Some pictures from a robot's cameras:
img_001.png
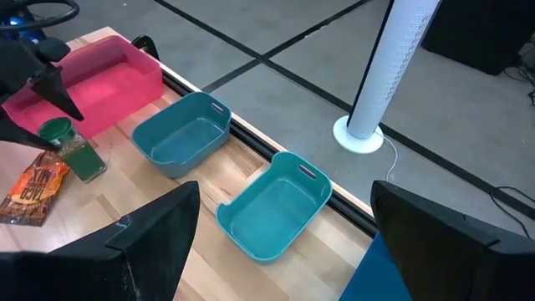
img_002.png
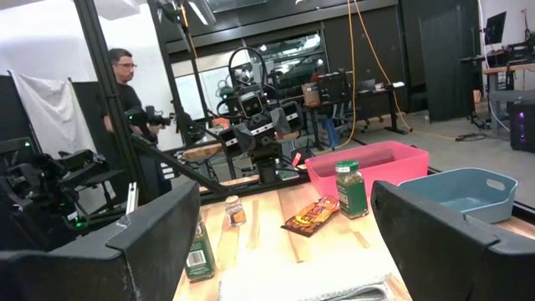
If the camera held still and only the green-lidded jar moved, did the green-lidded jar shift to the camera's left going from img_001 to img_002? No
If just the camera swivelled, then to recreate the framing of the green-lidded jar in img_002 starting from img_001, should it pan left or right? Left
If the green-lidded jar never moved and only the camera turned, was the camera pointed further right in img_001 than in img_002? Yes
